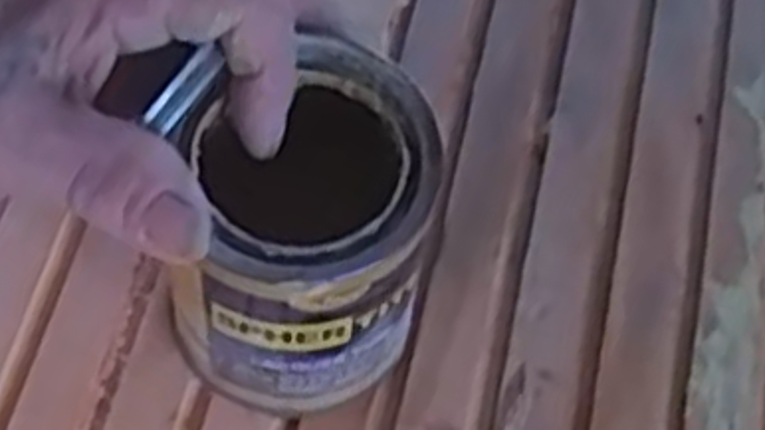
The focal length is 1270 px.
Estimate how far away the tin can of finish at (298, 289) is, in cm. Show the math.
Edges: (300, 30), (300, 415)
Physical size ~ 12.2 cm
Apparent size = 415 - 30 = 385 px
Distance from the camera = focal length * physical size / apparent size = 1270 * 12.2 / 385 = 40.2 cm
